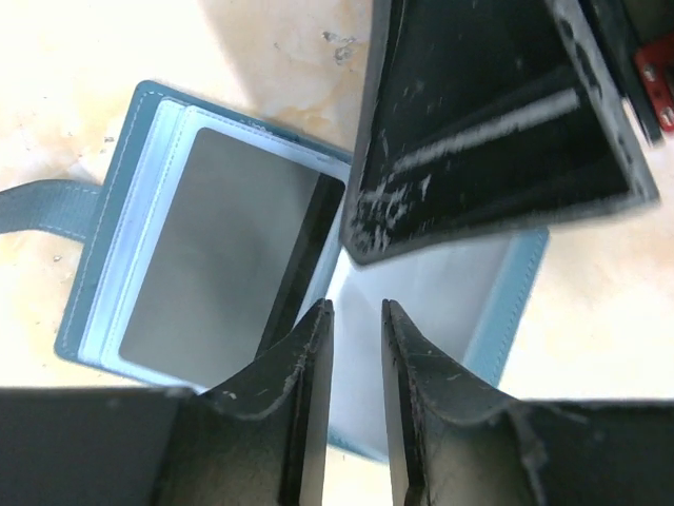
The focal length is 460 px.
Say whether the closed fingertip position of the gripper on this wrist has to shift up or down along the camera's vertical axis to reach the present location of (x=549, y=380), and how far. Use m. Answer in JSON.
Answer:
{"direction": "down", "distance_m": 0.032}

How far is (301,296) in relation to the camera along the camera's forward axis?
16.2 centimetres

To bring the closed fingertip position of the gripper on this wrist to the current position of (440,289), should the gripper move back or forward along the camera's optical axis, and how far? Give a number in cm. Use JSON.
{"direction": "forward", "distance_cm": 1.9}

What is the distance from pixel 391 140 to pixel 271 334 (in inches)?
3.37

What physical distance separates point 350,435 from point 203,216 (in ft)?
0.319

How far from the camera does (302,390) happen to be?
4.01 inches

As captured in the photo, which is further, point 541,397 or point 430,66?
point 541,397

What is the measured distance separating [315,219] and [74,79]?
99 mm

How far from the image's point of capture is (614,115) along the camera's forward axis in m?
0.074

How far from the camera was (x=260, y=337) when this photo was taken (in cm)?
16.2

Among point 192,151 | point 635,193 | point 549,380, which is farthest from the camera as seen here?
point 549,380

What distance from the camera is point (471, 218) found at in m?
0.104

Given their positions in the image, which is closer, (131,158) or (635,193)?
(635,193)

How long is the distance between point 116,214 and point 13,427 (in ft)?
0.460

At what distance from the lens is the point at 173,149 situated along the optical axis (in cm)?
15.7

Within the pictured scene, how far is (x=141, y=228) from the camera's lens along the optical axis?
159 millimetres

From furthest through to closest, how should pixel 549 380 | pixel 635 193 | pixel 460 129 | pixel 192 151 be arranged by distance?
pixel 549 380, pixel 192 151, pixel 460 129, pixel 635 193

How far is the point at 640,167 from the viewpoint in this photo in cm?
7.5

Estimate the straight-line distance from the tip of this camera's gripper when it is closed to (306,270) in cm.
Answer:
2.4

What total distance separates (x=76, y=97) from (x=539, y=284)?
0.608 ft

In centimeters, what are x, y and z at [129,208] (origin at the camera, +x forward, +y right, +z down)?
(15.9, -7.1, -1.5)

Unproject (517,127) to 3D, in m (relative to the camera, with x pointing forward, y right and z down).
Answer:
(0.089, 0.036, -0.025)

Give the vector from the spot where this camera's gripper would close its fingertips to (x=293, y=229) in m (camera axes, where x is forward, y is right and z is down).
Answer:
(0.010, -0.021, -0.028)

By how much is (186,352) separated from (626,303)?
0.171 m

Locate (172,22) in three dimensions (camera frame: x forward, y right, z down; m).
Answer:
(0.163, -0.058, -0.082)

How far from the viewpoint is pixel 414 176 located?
11.0 cm

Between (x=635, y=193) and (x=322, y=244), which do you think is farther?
(x=322, y=244)
